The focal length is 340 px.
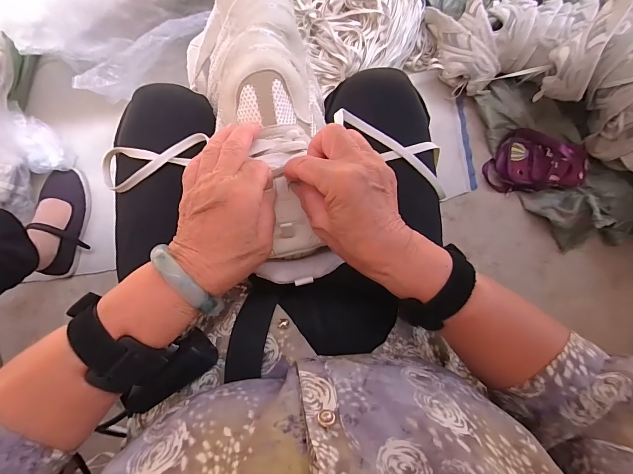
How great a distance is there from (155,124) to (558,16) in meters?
0.877

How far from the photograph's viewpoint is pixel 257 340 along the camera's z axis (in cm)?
28.8

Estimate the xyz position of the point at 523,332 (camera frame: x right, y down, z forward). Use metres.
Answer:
(0.153, 0.071, 0.253)

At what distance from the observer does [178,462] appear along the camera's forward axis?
18.2cm

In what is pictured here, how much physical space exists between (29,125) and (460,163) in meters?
0.978

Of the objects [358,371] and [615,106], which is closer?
[358,371]

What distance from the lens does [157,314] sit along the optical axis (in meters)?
0.224

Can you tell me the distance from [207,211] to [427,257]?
163mm

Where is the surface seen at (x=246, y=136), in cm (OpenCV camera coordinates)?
(-5.7, -8.1, 27.6)

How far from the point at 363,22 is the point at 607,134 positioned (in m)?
0.618

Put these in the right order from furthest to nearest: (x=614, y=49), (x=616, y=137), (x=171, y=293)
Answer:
1. (x=616, y=137)
2. (x=614, y=49)
3. (x=171, y=293)

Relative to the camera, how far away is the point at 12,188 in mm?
674

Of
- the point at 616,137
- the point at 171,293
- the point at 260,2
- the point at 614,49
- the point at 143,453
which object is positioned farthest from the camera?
the point at 616,137

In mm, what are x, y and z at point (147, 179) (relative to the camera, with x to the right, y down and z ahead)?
(-159, -55, 324)

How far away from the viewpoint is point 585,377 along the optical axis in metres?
0.232

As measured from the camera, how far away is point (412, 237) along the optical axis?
0.263 meters

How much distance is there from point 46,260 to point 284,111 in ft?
2.173

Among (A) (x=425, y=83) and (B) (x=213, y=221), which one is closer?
(B) (x=213, y=221)

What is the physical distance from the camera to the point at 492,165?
86.3cm

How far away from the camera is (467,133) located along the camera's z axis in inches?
34.28

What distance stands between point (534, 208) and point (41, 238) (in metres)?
1.123

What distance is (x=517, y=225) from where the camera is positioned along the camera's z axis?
34.57 inches

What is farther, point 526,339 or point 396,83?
point 396,83
